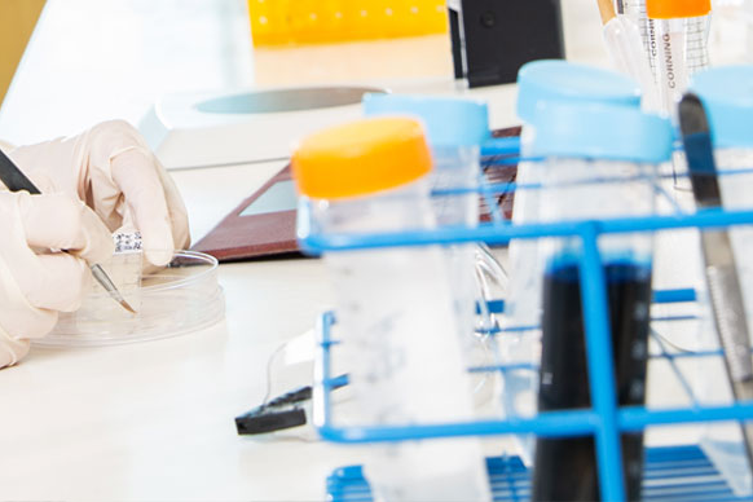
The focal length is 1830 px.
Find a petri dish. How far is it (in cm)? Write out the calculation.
Location: (152, 302)
Endpoints: (32, 343), (216, 281)
Size in the image = √((216 − 32)² + (343 − 281)²) = 194 px
Real size ≈ 8.5 cm
Depth = focal length × real size / size in the image = 1830 × 8.5 / 194 = 80.2 cm
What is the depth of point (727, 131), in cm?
47.3
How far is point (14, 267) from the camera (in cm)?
77.4
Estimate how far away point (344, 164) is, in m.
0.443
